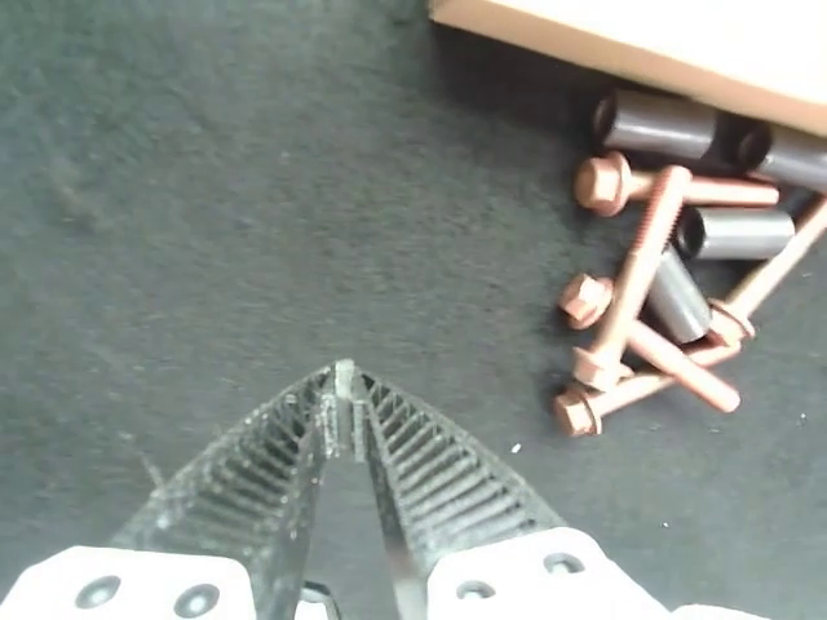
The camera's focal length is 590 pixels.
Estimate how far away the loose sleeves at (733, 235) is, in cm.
19.3
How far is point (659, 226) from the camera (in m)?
0.18
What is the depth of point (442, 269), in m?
0.19
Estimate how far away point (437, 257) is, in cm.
18.8
